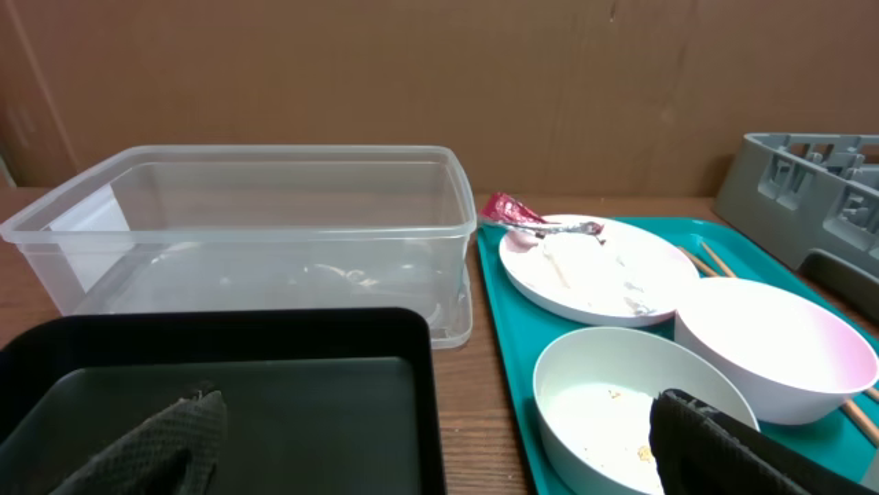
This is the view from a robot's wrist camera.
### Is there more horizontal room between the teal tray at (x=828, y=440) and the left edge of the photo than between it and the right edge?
yes

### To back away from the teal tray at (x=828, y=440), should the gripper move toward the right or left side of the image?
left

